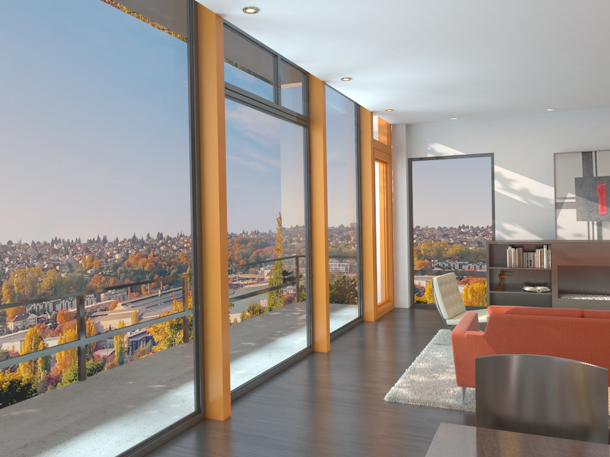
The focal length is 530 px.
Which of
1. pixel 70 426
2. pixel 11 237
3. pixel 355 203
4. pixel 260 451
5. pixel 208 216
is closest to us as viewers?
pixel 11 237

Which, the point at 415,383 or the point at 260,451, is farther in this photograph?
the point at 415,383

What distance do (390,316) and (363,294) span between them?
692 mm

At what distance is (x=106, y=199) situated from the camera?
3265 mm

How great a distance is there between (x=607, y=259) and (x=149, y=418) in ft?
21.4

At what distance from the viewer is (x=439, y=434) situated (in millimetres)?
2023

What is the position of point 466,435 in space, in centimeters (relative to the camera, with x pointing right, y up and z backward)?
(61, -81, -201)

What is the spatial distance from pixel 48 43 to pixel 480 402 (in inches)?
111

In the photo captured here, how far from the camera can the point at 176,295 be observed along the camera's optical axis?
3887mm

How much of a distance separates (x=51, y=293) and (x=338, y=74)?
4.00 meters

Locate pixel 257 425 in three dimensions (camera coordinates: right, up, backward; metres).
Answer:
(-0.36, -1.52, -3.98)

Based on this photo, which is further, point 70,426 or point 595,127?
point 595,127

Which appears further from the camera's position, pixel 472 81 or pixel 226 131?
pixel 472 81

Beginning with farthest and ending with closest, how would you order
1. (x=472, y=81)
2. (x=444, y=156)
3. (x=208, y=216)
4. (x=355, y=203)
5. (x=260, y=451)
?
(x=444, y=156) → (x=355, y=203) → (x=472, y=81) → (x=208, y=216) → (x=260, y=451)

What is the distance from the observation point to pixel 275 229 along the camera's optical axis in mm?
5382

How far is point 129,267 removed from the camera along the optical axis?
3439 millimetres

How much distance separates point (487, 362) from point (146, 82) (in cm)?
280

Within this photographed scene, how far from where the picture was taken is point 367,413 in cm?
417

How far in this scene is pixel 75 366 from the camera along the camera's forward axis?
119 inches

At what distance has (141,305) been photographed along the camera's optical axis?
354 centimetres

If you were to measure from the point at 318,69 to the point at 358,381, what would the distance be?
3.23m

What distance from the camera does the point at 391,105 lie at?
7.48 meters

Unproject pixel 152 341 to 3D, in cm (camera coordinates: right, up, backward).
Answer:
(-105, -81, -364)
